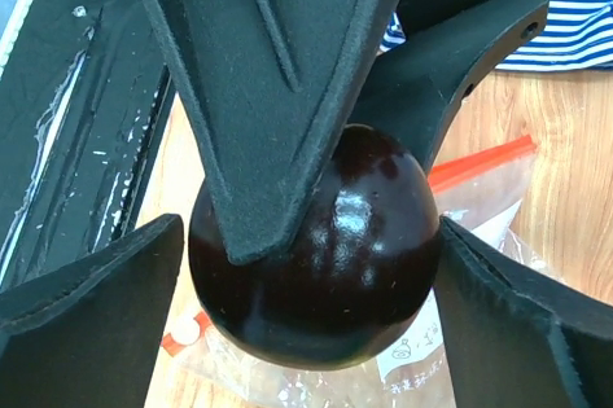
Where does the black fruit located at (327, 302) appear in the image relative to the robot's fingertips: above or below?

Below.

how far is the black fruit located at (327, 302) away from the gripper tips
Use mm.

~46mm.

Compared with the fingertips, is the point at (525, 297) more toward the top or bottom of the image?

Bottom.

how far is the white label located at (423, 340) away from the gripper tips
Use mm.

~149mm.

